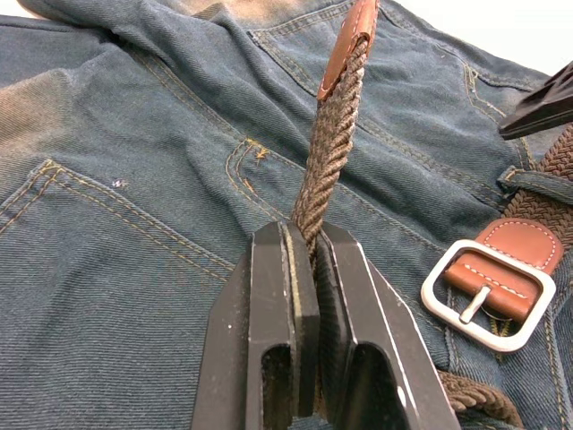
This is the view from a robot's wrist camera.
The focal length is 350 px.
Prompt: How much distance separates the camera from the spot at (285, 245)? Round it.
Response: 8 cm.

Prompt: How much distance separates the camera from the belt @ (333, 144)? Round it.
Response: 8 cm.

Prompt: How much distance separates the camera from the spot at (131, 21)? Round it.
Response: 24 cm.

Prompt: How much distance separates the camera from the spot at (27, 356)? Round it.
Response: 14 cm.

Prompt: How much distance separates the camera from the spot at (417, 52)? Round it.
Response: 28 cm.

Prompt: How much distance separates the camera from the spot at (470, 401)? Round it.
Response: 11 cm.

